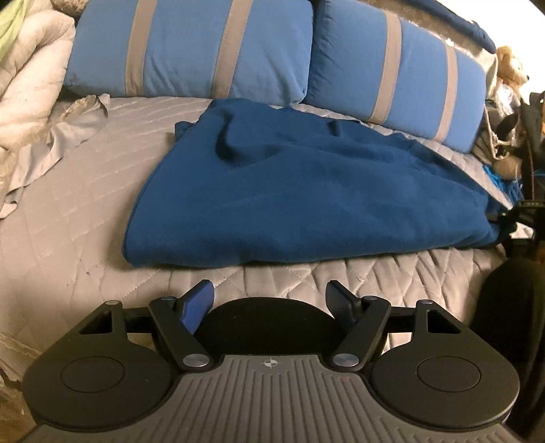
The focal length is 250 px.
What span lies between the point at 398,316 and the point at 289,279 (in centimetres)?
11.0

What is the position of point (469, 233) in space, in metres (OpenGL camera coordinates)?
(0.227, -0.006, -0.222)

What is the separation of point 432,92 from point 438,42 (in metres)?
0.161

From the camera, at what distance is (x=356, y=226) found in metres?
0.192

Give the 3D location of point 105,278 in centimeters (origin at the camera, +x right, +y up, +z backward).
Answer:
(-12.9, -4.0, -16.6)

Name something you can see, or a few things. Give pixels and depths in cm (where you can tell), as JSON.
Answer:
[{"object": "quilted bed", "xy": [68, 217], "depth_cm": 19.7}, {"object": "stuffed toy", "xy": [511, 67]}, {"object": "blue fleece garment", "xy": [307, 200], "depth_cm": 20.1}, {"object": "loose grey sheet", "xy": [57, 143]}]

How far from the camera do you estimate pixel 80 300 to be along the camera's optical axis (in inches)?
5.93

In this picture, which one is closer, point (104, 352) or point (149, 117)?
point (104, 352)

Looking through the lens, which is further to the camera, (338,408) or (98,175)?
(98,175)

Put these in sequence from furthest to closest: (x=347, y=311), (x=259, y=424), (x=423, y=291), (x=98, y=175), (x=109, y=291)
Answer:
(x=98, y=175), (x=423, y=291), (x=109, y=291), (x=347, y=311), (x=259, y=424)

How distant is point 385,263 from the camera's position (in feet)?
0.719

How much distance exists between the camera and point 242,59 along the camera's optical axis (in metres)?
0.415

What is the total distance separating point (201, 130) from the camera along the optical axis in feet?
0.863

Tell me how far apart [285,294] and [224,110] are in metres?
0.238

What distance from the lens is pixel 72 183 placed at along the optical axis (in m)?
0.231

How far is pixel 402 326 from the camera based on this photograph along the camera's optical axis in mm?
87

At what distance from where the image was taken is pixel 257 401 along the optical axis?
0.151 feet
